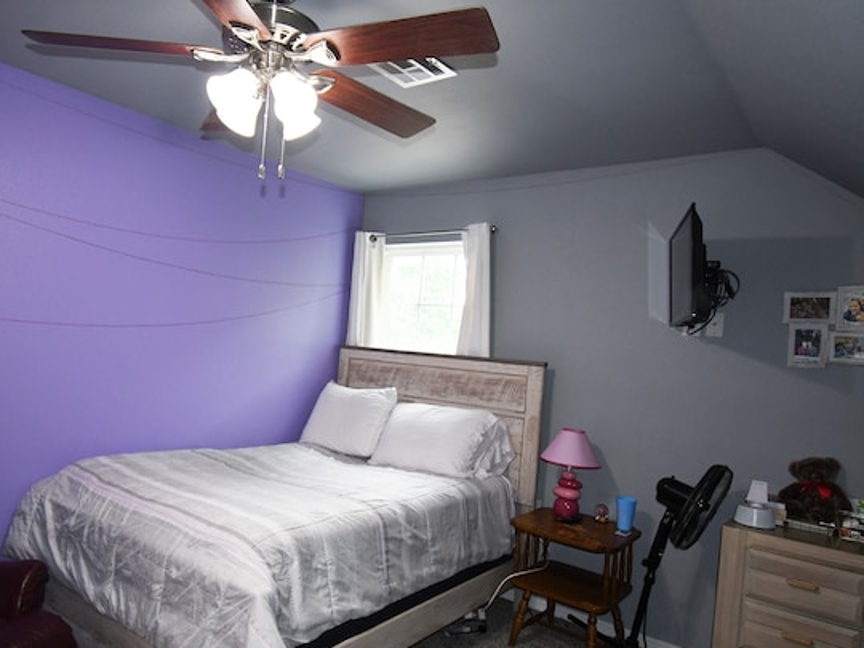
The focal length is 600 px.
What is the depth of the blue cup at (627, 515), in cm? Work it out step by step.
Endpoints: (626, 496), (626, 535)
Physical span ≈ 19.5 cm
Span in pixels = 535 - 496 = 39 px
Distance from the camera = focal length × physical span / span in pixels = 600 × 19.5 / 39 = 300.0 cm
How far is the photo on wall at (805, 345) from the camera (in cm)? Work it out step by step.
Endpoints: (808, 323), (808, 367)
Physical span ≈ 20.4 cm
Span in pixels = 367 - 323 = 44 px
Distance from the camera = focal length × physical span / span in pixels = 600 × 20.4 / 44 = 278.2 cm
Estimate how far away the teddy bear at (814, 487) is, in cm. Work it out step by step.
Endpoints: (777, 499), (849, 499)
Physical span ≈ 31.1 cm
Span in pixels = 849 - 777 = 72 px
Distance from the camera = focal length × physical span / span in pixels = 600 × 31.1 / 72 = 259.2 cm
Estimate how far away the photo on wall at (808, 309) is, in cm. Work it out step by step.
Endpoints: (782, 307), (834, 307)
Physical span ≈ 23.6 cm
Span in pixels = 834 - 782 = 52 px
Distance from the camera = focal length × physical span / span in pixels = 600 × 23.6 / 52 = 272.3 cm
